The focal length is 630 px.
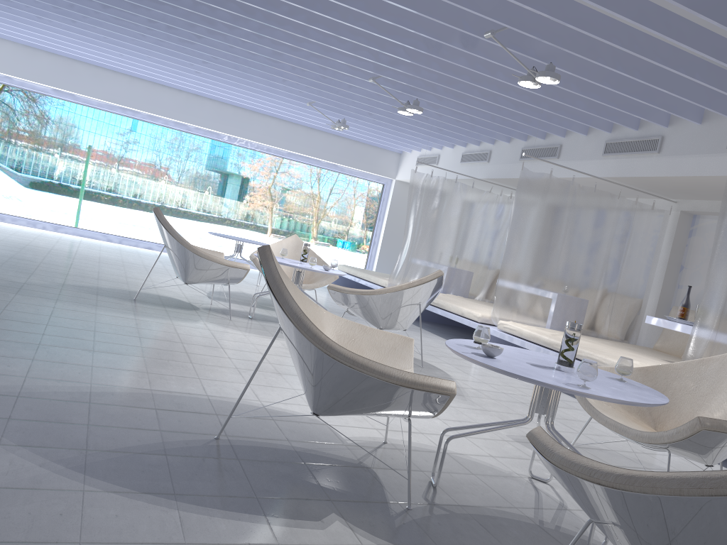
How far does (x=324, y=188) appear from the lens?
12328mm

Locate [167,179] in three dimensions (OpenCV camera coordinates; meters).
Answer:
(-3.49, -1.65, 11.20)

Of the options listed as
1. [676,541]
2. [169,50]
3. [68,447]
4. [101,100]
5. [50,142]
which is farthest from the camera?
[50,142]

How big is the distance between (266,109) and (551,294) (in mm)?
5403

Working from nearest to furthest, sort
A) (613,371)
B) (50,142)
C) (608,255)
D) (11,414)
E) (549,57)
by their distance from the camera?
(11,414) < (613,371) < (549,57) < (608,255) < (50,142)

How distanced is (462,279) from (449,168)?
1827 millimetres

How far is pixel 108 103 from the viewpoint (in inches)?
362

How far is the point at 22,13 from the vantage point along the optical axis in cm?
702

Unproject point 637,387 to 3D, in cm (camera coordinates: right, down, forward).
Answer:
(104, 43, 238)

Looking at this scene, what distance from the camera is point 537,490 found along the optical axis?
2.59m

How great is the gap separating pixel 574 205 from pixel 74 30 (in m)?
5.89

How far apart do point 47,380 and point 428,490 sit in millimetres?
1616

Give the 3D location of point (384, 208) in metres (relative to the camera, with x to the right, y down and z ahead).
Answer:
(0.37, -1.13, 11.08)

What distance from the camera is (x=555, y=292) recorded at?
6.30 meters

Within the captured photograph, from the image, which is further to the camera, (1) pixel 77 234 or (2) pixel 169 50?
(1) pixel 77 234

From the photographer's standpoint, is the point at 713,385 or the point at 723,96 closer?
the point at 713,385

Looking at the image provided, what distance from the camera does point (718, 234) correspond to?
4.00 meters

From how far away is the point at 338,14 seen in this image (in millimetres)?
4815

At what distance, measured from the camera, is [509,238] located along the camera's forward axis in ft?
19.6

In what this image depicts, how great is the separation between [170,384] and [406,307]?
225 centimetres

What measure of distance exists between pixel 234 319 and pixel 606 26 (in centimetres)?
343

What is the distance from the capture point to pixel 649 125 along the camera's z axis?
5.94 meters

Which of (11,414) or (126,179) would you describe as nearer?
(11,414)
